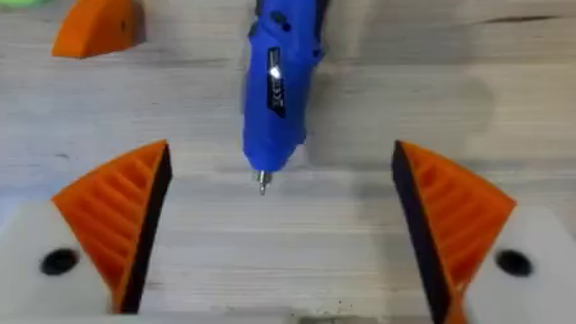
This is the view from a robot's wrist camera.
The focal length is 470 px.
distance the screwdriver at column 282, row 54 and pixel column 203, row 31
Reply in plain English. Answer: 7.8 cm or so.
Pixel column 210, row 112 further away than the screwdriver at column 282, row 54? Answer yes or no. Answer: yes
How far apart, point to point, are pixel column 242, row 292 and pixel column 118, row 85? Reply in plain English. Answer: roughly 21.6 cm
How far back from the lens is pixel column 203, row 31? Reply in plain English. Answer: That's 36.7 cm.
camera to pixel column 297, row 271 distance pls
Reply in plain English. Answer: I'd estimate 43.2 cm.
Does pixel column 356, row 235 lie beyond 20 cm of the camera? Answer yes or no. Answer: yes
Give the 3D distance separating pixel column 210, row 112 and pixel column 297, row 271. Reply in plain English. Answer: About 16.4 cm apart.
